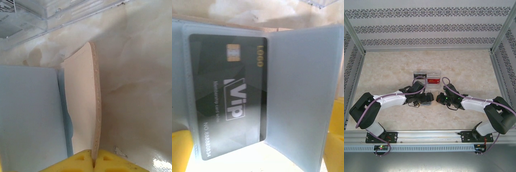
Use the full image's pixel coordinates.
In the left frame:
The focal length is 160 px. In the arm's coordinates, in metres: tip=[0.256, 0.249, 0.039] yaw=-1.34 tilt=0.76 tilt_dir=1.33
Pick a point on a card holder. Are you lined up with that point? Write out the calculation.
Card holder: pixel (28, 116)
Spot straight below the gripper: (120, 142)
Error right in the image ≈ -0.050 m
Error up in the image ≈ 0.020 m
Image right, in the arm's axes = (cos(yaw), sin(yaw)) = (cos(-1.34), sin(-1.34)) = (0.229, -0.973)
Image up, in the arm's axes = (-sin(yaw), cos(yaw)) = (0.973, 0.229)
Move = error right × image right + error up × image up = -0.050 × (0.229, -0.973) + 0.020 × (0.973, 0.229) = (0.008, 0.053) m
Target = tip + move = (0.256, 0.249) + (0.008, 0.053) = (0.264, 0.302) m
Distance to move = √(0.008² + 0.053²) = 0.054 m
Lined up (within 0.02 m)? 0.054 ≥ 0.02, so no
